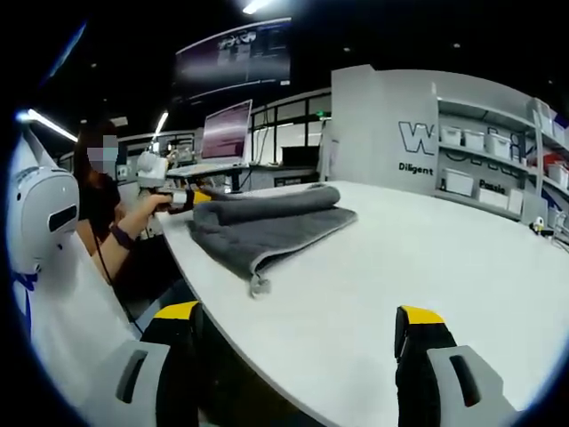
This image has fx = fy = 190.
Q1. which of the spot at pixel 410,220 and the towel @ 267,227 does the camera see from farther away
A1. The spot at pixel 410,220 is the more distant one.

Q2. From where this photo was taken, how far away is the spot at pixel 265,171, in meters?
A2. About 2.459 m.

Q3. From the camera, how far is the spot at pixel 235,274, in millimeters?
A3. 236 mm from the camera.

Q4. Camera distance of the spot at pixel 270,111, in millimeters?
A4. 4607 mm or so.

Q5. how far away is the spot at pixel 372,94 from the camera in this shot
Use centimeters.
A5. Approximately 230.4 cm.

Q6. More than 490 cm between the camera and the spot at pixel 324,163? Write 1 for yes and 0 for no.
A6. 0

